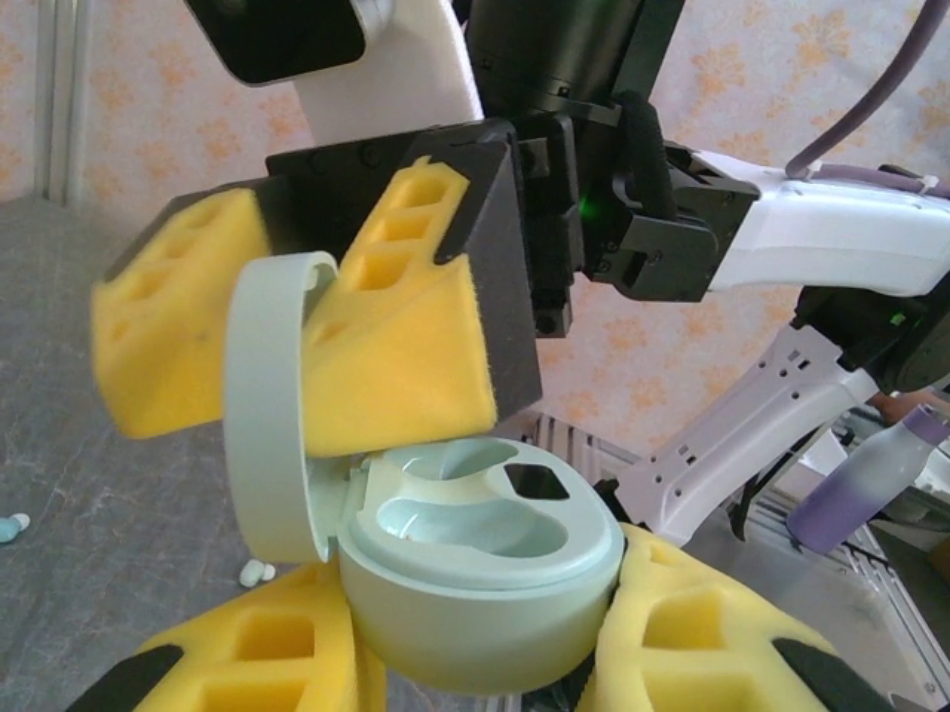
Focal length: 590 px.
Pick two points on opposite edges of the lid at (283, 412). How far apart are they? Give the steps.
True size ≈ 4.1 cm
Edge pixels: (273, 257), (294, 562)
Apparent size = sqrt((294 - 273)^2 + (562 - 257)^2) = 306 px
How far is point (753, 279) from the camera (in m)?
0.293
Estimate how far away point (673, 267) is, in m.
0.242
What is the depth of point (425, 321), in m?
0.092
